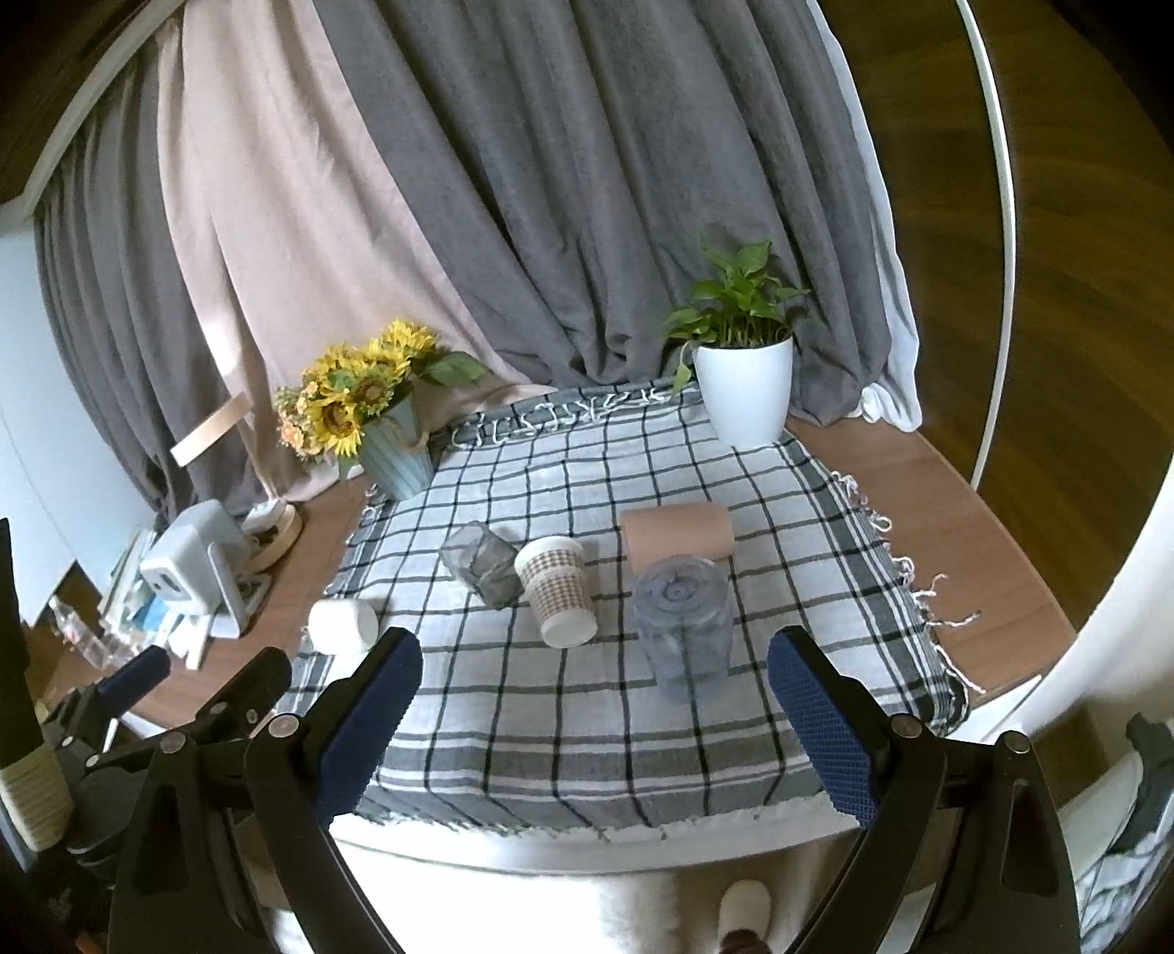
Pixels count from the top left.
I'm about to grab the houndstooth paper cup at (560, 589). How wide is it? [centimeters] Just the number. 5.8
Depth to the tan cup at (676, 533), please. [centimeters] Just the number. 42.8
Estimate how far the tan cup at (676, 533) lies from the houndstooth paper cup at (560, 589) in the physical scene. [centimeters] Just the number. 12.2
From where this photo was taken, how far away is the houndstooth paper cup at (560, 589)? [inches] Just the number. 16.0
